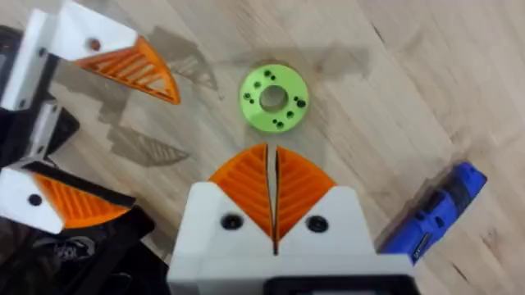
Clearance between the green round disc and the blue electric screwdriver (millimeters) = 215
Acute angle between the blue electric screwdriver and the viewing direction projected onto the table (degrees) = 38
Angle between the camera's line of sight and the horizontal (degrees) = 73
